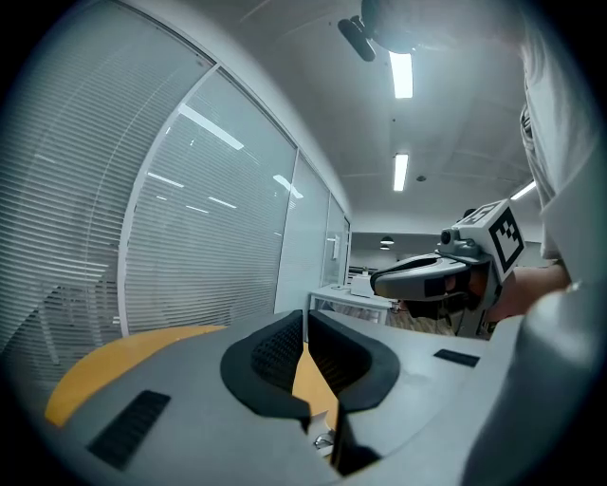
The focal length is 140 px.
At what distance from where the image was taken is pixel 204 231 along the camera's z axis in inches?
28.46

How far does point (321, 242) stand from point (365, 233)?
94.03 inches

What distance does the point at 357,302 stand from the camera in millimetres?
1594

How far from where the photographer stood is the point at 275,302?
128.1cm

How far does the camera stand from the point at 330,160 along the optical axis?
7.995 ft

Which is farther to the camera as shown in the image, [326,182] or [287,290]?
[326,182]

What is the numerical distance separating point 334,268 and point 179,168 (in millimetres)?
2718

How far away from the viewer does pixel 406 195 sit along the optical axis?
3638 mm

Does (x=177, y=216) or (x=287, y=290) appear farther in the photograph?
(x=287, y=290)

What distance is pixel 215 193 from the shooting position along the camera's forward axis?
76.2 cm

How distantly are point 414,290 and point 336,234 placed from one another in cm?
274.9

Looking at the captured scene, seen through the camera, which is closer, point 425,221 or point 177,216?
point 177,216

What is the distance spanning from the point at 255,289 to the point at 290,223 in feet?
2.431

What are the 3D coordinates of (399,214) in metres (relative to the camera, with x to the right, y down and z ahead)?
(2.787, -0.805, 3.686)

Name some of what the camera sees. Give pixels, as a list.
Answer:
- case (324, 440)

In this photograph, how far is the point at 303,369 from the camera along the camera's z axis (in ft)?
1.538

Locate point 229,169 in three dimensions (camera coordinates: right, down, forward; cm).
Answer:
(-49.3, -48.3, 82.2)

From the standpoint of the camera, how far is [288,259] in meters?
1.455
